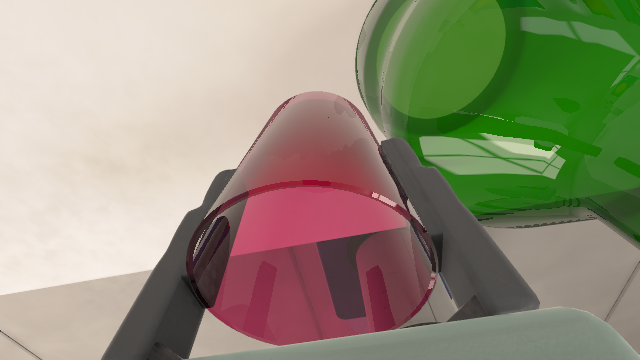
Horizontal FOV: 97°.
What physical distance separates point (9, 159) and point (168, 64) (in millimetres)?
230

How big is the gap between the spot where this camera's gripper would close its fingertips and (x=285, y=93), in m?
0.181

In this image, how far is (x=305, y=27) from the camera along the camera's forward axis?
26.2 cm

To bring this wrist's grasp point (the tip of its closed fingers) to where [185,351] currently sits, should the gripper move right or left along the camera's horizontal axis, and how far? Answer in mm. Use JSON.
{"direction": "left", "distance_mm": 31}

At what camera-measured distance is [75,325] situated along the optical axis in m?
1.182

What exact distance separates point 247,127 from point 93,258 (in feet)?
1.036

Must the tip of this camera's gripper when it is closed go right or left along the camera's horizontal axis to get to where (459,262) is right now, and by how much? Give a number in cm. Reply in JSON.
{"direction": "right", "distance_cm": 3.6}

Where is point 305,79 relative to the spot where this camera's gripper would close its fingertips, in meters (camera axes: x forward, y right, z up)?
(0.152, -0.011, 0.094)

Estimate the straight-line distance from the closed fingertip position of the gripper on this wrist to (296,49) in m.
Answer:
0.182

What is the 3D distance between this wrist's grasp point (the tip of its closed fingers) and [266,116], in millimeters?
189

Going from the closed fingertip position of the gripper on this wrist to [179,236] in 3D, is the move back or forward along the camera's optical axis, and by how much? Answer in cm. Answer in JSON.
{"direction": "back", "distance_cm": 4.3}

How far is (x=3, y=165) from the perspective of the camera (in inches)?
12.80

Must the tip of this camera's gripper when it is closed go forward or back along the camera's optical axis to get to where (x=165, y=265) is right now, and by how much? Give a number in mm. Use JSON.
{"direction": "back", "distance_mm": 53}

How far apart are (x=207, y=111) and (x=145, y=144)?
0.085 meters

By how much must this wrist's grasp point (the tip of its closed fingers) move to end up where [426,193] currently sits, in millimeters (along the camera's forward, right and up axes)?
(-49, 36, -12)

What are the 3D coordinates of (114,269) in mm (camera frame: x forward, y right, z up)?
(421, -307, -134)

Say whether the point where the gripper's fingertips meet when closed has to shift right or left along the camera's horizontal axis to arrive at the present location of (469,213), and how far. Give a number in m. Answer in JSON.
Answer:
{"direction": "right", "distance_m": 0.044}

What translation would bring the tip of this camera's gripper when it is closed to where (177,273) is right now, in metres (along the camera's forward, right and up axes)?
(-0.057, -0.035, -0.033)

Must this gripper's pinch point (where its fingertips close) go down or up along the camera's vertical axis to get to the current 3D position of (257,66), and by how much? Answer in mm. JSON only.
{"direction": "up", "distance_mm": 104}

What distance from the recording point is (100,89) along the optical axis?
11.20 inches
